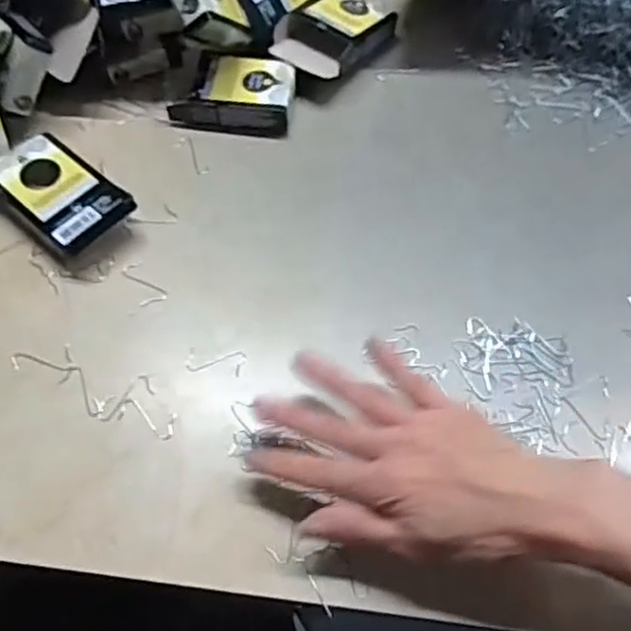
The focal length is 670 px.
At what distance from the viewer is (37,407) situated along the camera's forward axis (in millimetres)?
401

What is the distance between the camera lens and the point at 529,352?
0.417 m

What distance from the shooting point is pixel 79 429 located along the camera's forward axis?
0.392 meters

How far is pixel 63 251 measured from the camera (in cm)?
43.9

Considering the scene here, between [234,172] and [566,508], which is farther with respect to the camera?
[234,172]

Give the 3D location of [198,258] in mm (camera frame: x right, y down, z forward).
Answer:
(-77, -34, 459)

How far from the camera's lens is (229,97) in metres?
0.505

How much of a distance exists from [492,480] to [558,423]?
10.3 cm

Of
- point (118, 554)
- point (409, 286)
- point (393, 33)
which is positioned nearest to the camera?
point (118, 554)

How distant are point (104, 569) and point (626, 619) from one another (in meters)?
0.268

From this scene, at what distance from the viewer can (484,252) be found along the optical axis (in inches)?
18.15

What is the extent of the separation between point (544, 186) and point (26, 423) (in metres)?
0.378

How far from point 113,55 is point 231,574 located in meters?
0.385

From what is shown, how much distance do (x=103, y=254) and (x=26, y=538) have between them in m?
0.190

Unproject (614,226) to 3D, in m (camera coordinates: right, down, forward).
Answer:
(0.211, -0.059, 0.476)

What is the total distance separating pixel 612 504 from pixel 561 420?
0.102 m

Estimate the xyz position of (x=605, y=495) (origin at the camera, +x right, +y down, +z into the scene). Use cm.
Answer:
(13.4, 8.5, 29.8)

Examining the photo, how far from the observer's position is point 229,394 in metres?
0.404

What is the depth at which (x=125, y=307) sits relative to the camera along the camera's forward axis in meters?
0.438

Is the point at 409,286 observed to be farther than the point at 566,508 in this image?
Yes

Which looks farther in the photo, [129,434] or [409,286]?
[409,286]

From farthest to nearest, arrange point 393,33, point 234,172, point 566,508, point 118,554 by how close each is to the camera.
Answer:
point 393,33 → point 234,172 → point 118,554 → point 566,508

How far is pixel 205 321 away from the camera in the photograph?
0.434 meters
